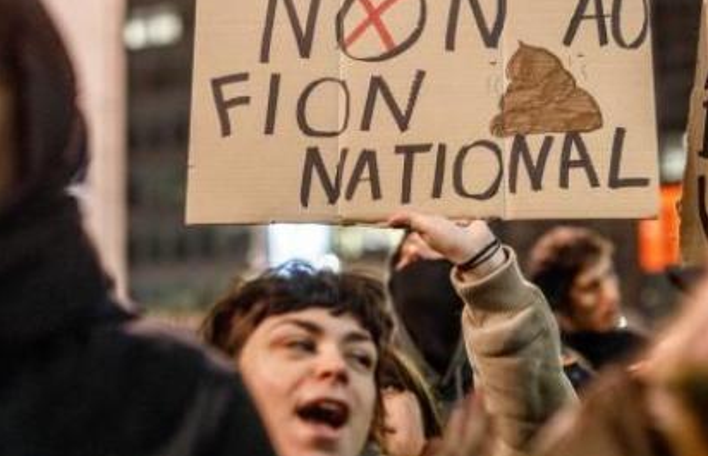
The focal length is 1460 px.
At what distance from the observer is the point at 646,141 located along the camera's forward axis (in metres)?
3.47

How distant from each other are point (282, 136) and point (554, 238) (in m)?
2.08

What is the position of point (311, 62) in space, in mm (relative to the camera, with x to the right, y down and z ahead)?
(-103, -405, 3567)

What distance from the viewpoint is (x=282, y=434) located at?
2.82m

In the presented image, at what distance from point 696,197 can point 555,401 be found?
87cm

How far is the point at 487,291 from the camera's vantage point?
3051 mm

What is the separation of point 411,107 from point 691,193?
0.73 meters

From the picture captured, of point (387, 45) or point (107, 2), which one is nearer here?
point (387, 45)

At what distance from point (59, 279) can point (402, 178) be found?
172 cm

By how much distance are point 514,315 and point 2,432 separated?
4.70ft

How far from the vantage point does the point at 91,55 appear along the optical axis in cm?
834

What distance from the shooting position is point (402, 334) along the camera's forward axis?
3.71 meters

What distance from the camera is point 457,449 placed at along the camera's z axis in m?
2.07

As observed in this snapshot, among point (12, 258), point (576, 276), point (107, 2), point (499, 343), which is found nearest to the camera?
point (12, 258)

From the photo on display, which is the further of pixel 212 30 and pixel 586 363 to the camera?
pixel 586 363

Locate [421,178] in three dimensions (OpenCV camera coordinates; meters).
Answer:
(0.16, -0.12, 3.47)

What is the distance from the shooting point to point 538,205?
3.45m

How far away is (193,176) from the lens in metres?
3.46

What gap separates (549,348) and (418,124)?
2.47ft

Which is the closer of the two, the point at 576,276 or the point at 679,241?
the point at 679,241

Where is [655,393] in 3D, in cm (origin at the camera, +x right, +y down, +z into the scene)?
(32, 18, 155)

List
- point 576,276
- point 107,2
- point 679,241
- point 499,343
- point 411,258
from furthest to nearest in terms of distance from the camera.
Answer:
point 107,2, point 576,276, point 411,258, point 679,241, point 499,343

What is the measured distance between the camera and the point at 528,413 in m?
2.93
